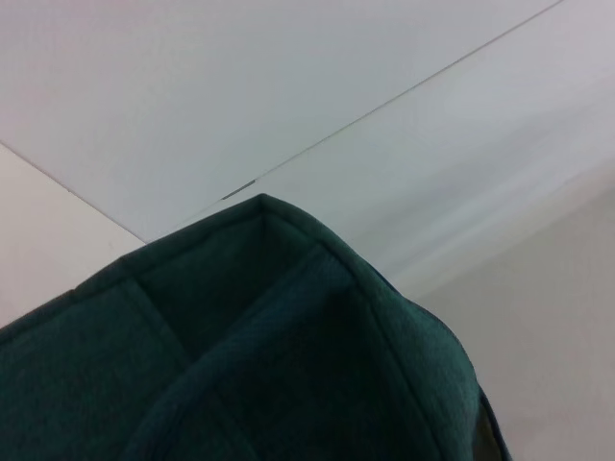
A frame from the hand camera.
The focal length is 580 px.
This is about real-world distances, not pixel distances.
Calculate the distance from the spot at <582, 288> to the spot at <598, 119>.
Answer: 67.7 centimeters
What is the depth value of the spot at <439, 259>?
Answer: 138.8 centimeters
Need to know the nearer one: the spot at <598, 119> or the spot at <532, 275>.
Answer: The spot at <598, 119>
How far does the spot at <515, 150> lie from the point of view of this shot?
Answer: 99.3 centimeters
